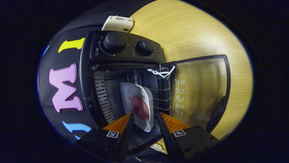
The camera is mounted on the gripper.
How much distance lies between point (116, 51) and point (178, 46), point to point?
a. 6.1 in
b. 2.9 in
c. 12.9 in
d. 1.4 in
a. 6.1 in
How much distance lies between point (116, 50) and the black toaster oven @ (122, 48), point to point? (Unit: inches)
0.5 in
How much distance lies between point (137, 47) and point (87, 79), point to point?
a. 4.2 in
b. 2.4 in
a. 4.2 in
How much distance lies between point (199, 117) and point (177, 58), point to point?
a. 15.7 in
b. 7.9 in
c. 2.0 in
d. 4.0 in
b. 7.9 in
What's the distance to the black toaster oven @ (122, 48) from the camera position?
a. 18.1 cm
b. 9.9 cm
b. 9.9 cm
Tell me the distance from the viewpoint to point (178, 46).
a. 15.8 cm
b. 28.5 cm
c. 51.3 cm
a. 15.8 cm
